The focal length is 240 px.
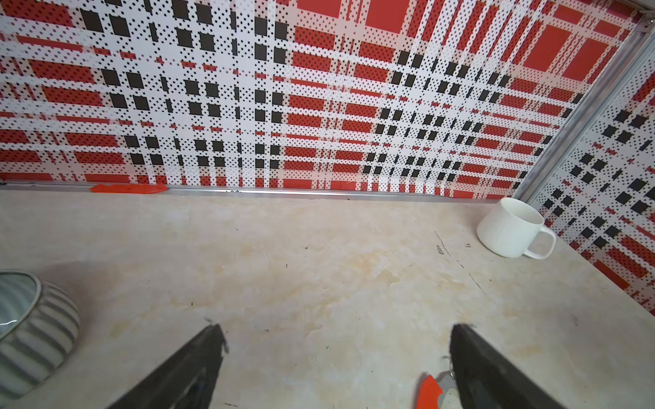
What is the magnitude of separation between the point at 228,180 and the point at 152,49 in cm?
24.0

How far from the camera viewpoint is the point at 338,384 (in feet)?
0.877

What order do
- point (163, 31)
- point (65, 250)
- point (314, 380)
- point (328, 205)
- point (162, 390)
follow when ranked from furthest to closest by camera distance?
point (328, 205) > point (163, 31) > point (65, 250) > point (314, 380) > point (162, 390)

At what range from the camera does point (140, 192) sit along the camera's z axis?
1.487 feet

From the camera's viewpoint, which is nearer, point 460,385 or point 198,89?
point 460,385

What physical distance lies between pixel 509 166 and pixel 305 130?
574mm

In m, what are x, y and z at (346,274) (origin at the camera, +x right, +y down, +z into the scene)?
(0.032, 0.104, 0.382)

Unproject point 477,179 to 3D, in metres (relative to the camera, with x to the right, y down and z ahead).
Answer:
(0.426, -0.066, 0.659)

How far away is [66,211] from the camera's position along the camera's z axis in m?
0.383

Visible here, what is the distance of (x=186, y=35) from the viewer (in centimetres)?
36.7

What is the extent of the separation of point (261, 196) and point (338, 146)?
7.73 inches

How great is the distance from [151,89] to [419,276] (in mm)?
531

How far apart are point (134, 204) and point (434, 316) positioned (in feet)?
1.689

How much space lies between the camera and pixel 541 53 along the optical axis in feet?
1.559

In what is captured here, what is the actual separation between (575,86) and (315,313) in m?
0.742

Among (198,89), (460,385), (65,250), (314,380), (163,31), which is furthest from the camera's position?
(198,89)

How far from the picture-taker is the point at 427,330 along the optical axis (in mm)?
331

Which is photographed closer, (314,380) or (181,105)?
(314,380)

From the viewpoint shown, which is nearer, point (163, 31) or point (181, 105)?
point (163, 31)

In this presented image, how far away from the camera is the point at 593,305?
0.419m

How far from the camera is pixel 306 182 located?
0.578m

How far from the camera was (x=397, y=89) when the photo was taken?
47.9 centimetres

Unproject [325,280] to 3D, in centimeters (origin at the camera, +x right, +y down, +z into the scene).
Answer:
(-0.3, 10.9, 36.6)
